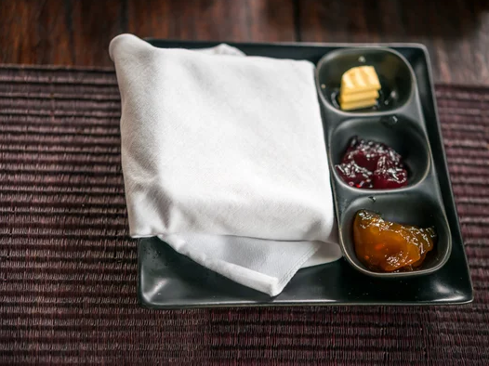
> How wide is the marmalade compartment seen at (403, 215), for grasping purposes? Give it in millimetres.
73
> Edge to edge, how wide is the black serving tray? Give it in millimetres.
231
> Do you know how wide the black square plate is? Give it in millimetres.
213
